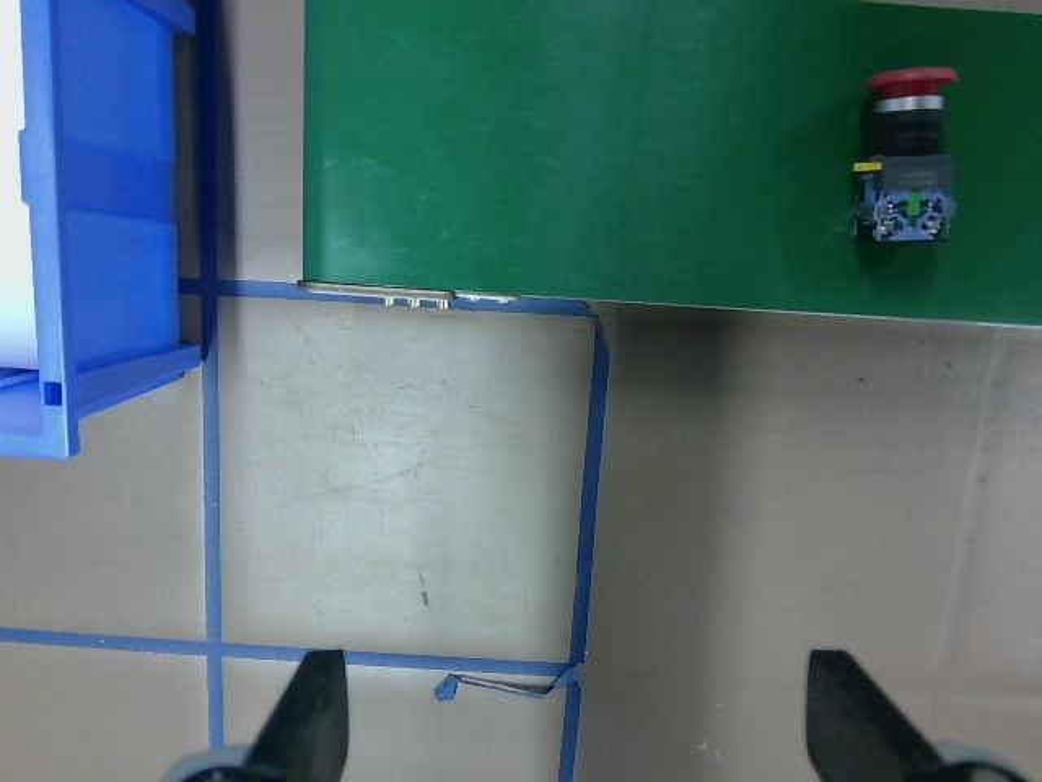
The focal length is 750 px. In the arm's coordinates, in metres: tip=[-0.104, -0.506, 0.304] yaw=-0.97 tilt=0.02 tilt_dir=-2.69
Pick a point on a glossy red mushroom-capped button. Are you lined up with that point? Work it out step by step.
Glossy red mushroom-capped button: pixel (902, 82)
Spot straight below the gripper: (550, 419)
Offset right in the picture: about 0.165 m
Offset up in the picture: about 0.173 m
Picture right, in the arm's axes = (cos(yaw), sin(yaw)) = (cos(-0.97), sin(-0.97)) = (0.565, -0.825)
Picture up, in the arm's axes = (-sin(yaw), cos(yaw)) = (0.825, 0.565)
Move = offset right * picture right + offset up * picture up = 0.165 * (0.565, -0.825) + 0.173 * (0.825, 0.565) = (0.236, -0.038) m
Target = tip + move = (-0.104, -0.506) + (0.236, -0.038) = (0.132, -0.544) m
Distance to move = sqrt(0.236^2 + (-0.038)^2) = 0.239 m
Lined up (within 0.02 m)? 0.239 >= 0.02, so no
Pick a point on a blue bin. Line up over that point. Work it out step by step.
Blue bin: pixel (100, 150)
Spot straight below the gripper: (550, 419)
Offset right in the picture: about -0.214 m
Offset up in the picture: about 0.149 m
Picture right, in the arm's axes = (cos(yaw), sin(yaw)) = (cos(-0.97), sin(-0.97)) = (0.565, -0.825)
Picture up, in the arm's axes = (-sin(yaw), cos(yaw)) = (0.825, 0.565)
Move = offset right * picture right + offset up * picture up = -0.214 * (0.565, -0.825) + 0.149 * (0.825, 0.565) = (0.002, 0.261) m
Target = tip + move = (-0.104, -0.506) + (0.002, 0.261) = (-0.102, -0.245) m
Distance to move = sqrt(0.002^2 + 0.261^2) = 0.261 m
Lined up already (within 0.02 m)? 0.261 >= 0.02, so no
